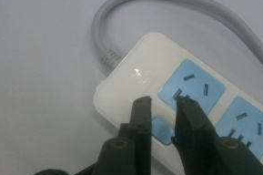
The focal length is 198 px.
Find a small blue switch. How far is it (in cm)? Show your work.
Pixel: (163, 129)
Endpoints: (157, 139), (166, 121)
Apparent size = sqrt((166 - 157)^2 + (139 - 121)^2) = 20 px
Actual size: about 1.3 cm
Distance from the camera = focal length * actual size / apparent size = 198 * 1.3 / 20 = 12.9 cm
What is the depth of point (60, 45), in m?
0.164
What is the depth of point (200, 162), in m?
0.077
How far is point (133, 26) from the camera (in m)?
0.170
